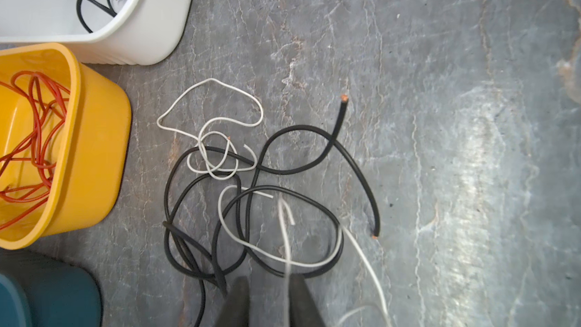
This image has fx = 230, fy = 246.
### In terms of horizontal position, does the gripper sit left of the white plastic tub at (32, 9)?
No.

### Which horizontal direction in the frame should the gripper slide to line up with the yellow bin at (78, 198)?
left

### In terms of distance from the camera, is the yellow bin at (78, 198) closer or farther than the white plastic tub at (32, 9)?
closer

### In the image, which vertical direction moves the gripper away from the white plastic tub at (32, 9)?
down

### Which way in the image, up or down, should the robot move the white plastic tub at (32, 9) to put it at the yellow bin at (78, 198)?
down

